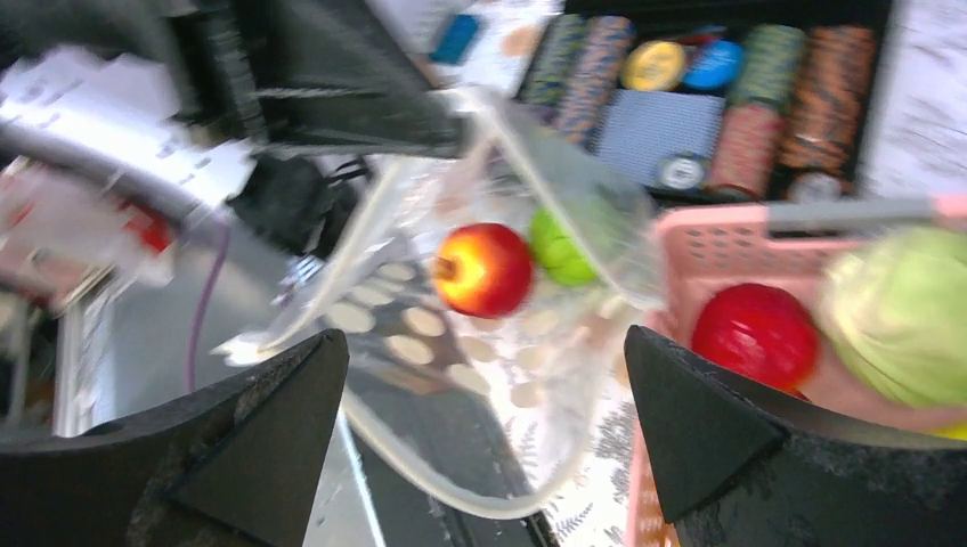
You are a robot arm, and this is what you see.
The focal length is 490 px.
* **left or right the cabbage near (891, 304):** Right
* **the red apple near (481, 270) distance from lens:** 0.335 m
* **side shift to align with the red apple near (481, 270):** Left by 0.004 m
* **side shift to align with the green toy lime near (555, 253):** Right by 0.049 m
